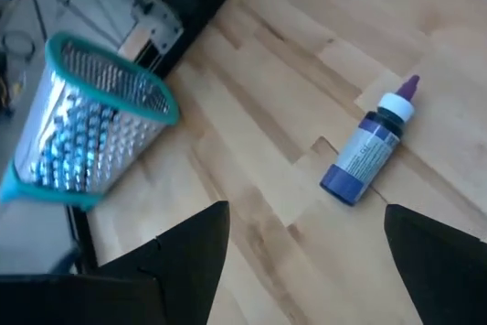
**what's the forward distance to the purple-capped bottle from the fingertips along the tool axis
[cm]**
Around 12.9 cm forward.

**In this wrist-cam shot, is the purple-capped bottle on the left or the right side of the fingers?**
It's right for the purple-capped bottle.

